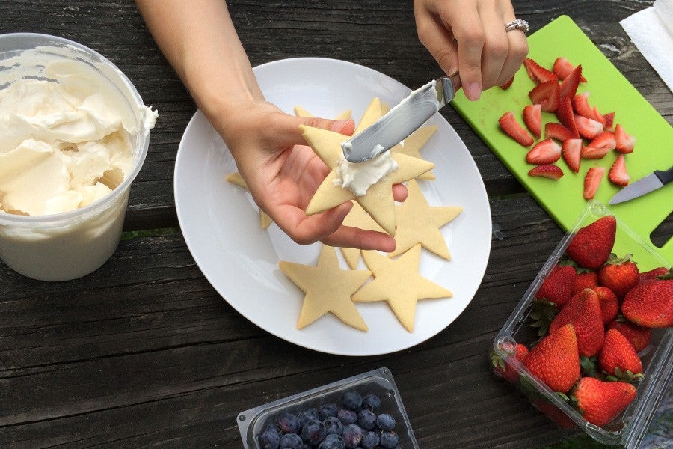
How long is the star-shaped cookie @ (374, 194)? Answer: 0.080 m or so.
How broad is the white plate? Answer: I'd put it at 0.267 m.
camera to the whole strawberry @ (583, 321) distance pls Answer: 0.800 m from the camera.
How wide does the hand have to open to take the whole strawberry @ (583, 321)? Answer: 0.046 m
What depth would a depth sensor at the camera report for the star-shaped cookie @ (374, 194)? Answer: Estimated at 0.685 m.
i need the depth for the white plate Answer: I'd say 0.795 m.
